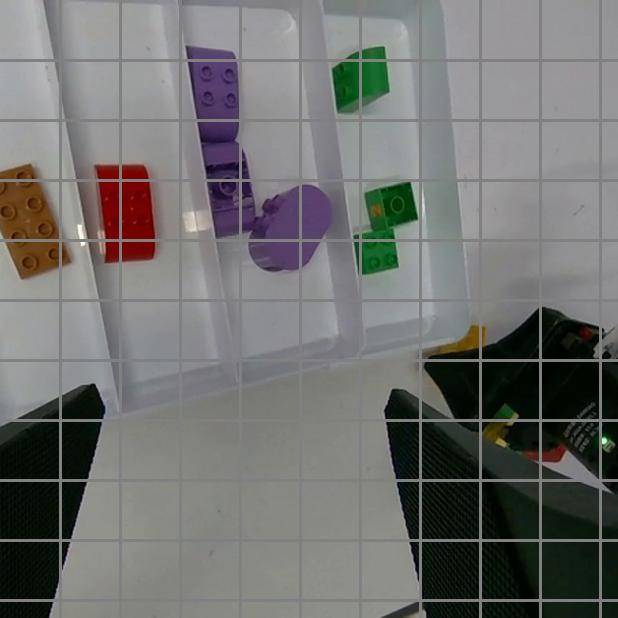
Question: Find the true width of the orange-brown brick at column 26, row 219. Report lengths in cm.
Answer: 3.1 cm

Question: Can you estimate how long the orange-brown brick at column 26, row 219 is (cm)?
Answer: 6.4 cm

